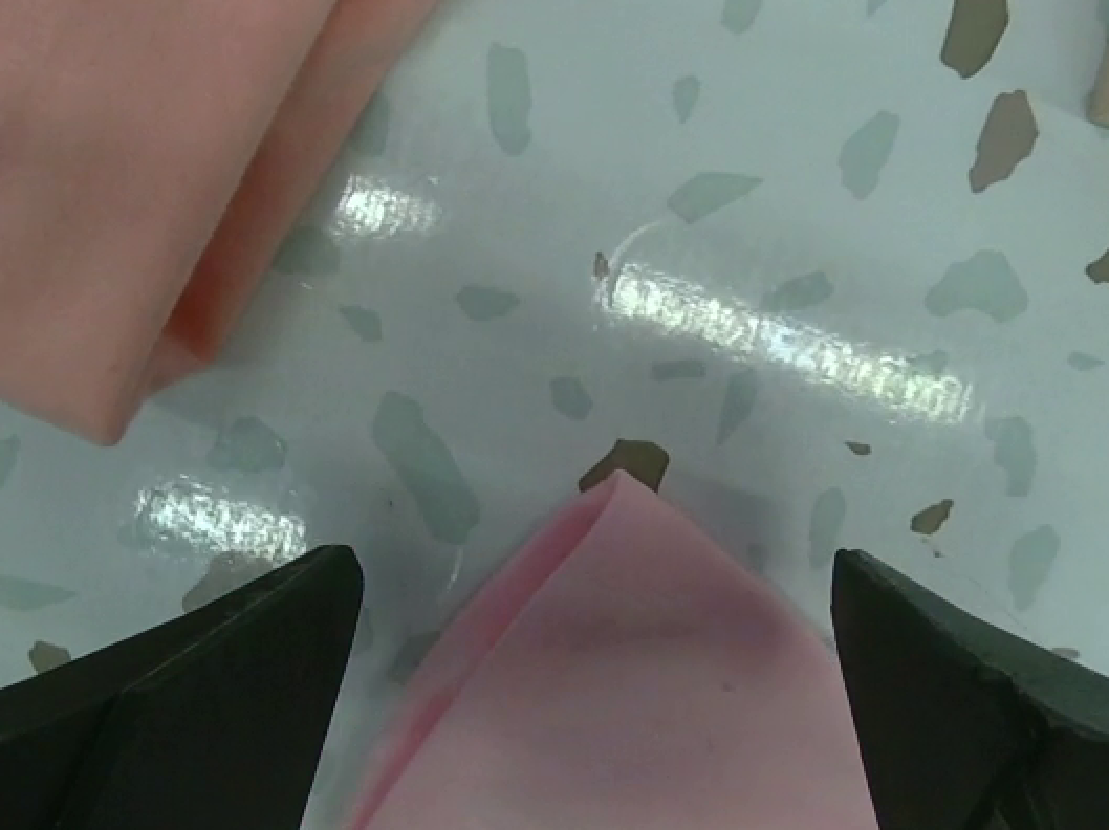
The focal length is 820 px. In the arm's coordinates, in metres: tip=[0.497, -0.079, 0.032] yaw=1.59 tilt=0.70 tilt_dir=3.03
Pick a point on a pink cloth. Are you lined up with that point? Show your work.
Pink cloth: pixel (621, 747)
Spot straight below the gripper: (586, 539)
Offset right in the image ≈ 0.007 m
Offset up in the image ≈ -0.046 m
Image right, in the arm's axes = (cos(yaw), sin(yaw)) = (cos(1.59), sin(1.59)) = (-0.019, 1.000)
Image up, in the arm's axes = (-sin(yaw), cos(yaw)) = (-1.000, -0.019)
Move = offset right · image right + offset up · image up = 0.007 · (-0.019, 1.000) + (-0.046) · (-1.000, -0.019) = (0.046, 0.008) m
Target = tip + move = (0.497, -0.079) + (0.046, 0.008) = (0.543, -0.071) m
Length of the move = √(0.046² + 0.008²) = 0.047 m
Lined up (within 0.02 m)? 0.047 ≥ 0.02, so no
